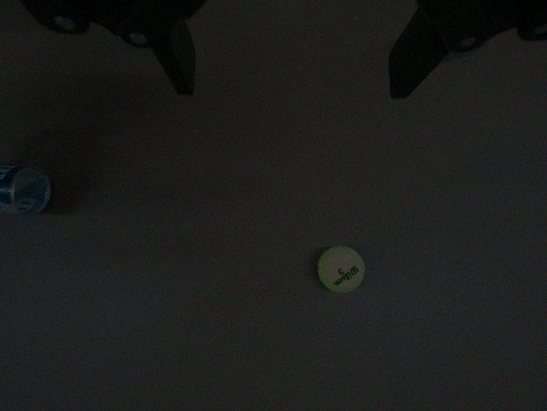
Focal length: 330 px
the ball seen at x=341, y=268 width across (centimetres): 7.0
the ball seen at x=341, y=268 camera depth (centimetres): 46.8
